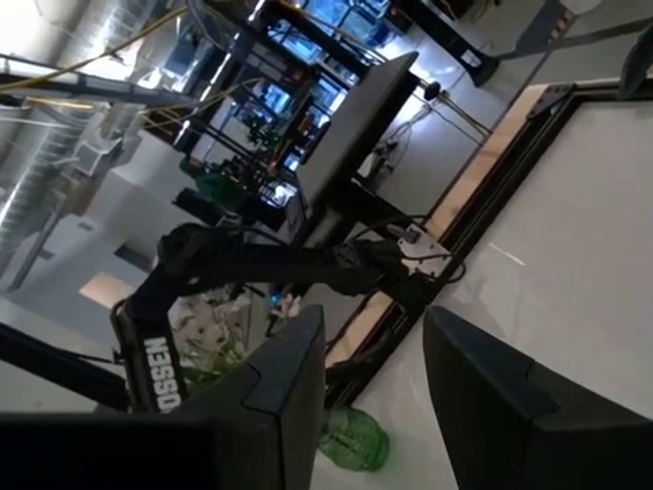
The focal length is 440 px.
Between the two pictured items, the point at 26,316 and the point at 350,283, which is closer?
the point at 350,283

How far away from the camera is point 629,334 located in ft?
1.225

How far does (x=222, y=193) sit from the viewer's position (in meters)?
3.936

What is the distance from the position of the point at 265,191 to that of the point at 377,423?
345.6cm

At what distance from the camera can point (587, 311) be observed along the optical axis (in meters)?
0.422

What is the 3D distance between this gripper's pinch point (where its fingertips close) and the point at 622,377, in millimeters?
353

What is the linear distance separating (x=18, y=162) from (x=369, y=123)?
13.663 feet

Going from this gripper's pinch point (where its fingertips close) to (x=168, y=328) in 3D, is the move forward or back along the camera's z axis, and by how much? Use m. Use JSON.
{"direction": "forward", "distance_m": 0.323}

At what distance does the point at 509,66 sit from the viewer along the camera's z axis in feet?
9.849

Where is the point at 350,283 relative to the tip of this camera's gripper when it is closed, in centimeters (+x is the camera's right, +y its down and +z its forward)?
(2.1, 3.6, 51.4)

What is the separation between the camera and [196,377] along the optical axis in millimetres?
439

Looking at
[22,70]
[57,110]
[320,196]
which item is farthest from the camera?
[57,110]

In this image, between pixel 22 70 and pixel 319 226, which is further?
pixel 22 70

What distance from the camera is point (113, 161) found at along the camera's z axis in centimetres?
484.1

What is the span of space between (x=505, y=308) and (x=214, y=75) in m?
4.595

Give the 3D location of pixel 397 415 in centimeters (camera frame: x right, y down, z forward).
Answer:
(9.6, 22.9, 58.8)

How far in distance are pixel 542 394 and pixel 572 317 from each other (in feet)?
1.418

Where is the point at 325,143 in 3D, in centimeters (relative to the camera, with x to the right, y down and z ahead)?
(-0.2, -32.4, 141.5)

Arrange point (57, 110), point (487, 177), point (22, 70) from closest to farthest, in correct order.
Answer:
point (487, 177), point (22, 70), point (57, 110)

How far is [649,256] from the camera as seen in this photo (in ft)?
1.301

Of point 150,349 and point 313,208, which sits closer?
point 150,349

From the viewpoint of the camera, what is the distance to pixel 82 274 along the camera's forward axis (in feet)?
16.060

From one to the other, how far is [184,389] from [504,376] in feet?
1.284

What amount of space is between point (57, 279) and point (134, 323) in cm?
518.2

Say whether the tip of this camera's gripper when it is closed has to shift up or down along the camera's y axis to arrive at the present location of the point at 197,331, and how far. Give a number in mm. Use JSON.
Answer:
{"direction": "down", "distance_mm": 73}

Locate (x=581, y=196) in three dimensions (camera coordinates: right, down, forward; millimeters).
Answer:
(302, -57, 514)

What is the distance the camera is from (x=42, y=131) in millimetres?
4021
